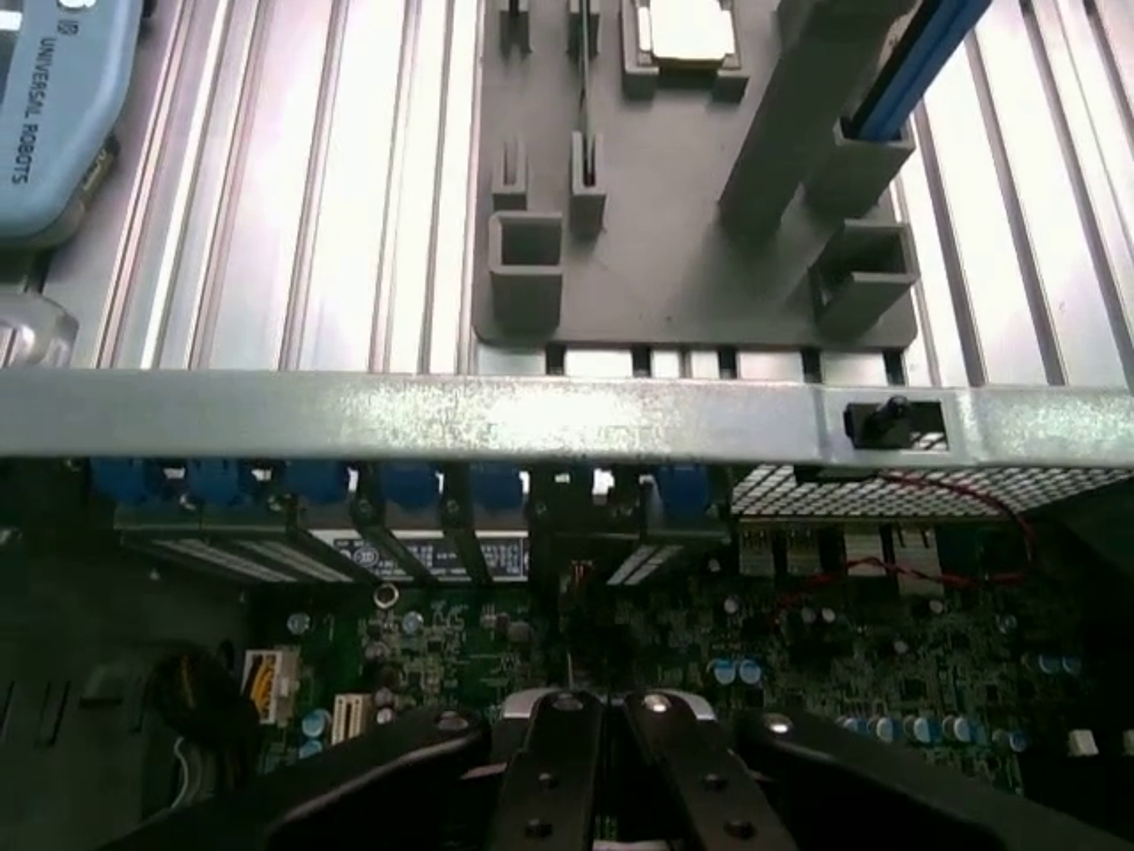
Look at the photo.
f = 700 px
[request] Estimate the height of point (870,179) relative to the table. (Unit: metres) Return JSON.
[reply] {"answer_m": 0.027}
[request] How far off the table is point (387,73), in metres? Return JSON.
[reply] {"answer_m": 0.000}
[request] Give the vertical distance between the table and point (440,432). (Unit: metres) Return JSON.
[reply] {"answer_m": 0.169}
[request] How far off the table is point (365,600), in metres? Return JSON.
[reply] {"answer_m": 0.019}
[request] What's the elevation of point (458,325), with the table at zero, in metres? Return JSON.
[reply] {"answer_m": 0.000}
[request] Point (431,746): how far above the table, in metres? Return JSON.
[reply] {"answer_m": 0.186}
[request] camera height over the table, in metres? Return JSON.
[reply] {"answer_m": 0.289}
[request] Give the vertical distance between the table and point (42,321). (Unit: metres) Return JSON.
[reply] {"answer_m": 0.137}
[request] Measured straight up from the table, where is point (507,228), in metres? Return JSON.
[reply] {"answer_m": 0.042}
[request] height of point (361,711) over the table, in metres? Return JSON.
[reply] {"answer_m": 0.031}
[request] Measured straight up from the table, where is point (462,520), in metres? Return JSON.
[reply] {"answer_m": 0.126}
